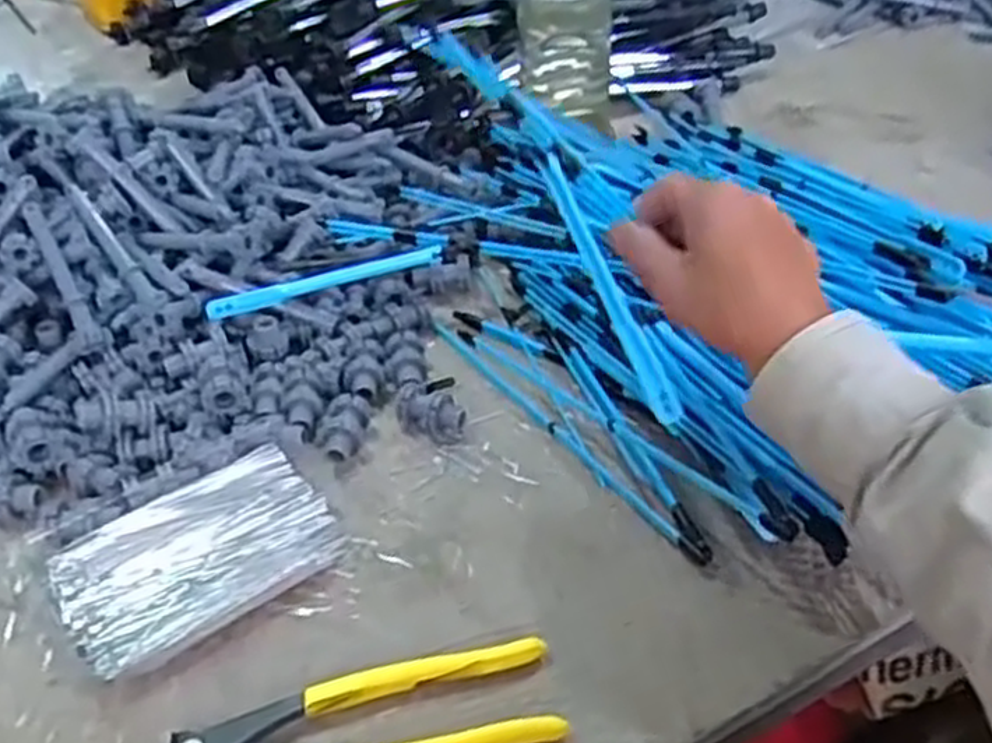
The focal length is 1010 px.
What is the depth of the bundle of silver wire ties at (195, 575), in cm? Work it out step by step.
Opposite edges: (67, 635), (315, 490)
Real size ≈ 14.3 cm
Size in the image = √((315 - 67)² + (635 - 490)²) = 287 px
Depth = focal length × real size / size in the image = 1010 × 14.3 / 287 = 50.3 cm
